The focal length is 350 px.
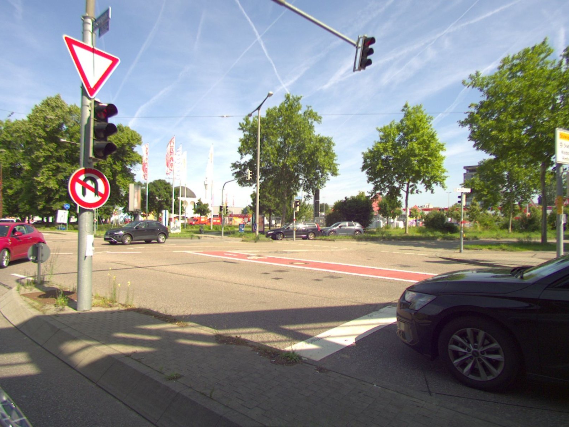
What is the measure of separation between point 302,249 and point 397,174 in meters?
21.1

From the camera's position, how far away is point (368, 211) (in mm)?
47073

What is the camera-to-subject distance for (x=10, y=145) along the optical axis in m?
70.6

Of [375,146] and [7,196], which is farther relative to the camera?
[7,196]

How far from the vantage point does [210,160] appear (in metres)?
49.5

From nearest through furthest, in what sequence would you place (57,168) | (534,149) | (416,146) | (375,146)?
1. (534,149)
2. (416,146)
3. (375,146)
4. (57,168)

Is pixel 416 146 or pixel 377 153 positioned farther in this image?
pixel 377 153

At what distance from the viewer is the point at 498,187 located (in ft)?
146

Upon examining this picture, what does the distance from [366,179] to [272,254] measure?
25.9 meters

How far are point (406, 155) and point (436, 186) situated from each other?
763cm

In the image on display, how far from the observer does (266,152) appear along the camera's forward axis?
33.2 metres

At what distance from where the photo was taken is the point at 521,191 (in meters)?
45.0

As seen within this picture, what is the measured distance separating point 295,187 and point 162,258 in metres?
27.5

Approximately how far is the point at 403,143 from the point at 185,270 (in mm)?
36619

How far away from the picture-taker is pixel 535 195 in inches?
1827

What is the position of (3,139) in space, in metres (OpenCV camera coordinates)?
(-55.09, -14.15, 67.55)

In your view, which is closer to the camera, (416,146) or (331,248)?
(331,248)

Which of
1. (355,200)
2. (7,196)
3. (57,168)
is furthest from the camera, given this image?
(7,196)

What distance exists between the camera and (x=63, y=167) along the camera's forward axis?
188 feet

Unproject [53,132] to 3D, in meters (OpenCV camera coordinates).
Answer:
(-37.42, -12.69, 56.17)

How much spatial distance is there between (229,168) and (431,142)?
21.1 m

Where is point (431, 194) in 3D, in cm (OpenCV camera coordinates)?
(1710, -219, 4193)

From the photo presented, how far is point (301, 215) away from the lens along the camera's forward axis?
4502cm
